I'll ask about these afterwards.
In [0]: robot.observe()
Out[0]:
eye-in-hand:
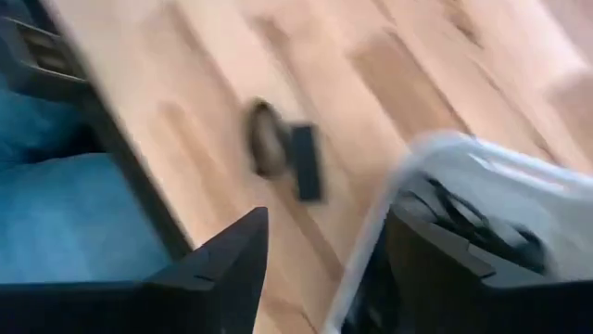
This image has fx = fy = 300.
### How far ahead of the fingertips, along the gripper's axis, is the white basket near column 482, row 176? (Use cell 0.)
Roughly 104 mm ahead of the tips.

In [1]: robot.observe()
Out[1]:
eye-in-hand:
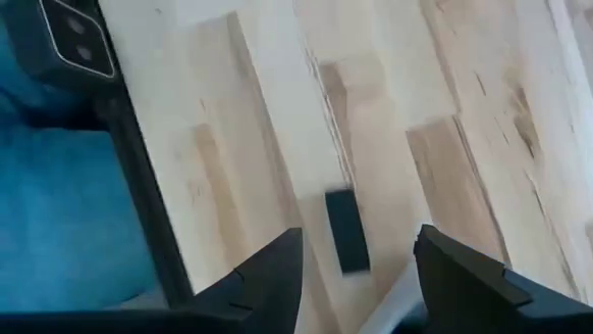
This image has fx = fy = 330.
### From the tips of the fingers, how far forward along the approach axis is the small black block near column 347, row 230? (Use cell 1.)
105 mm more.

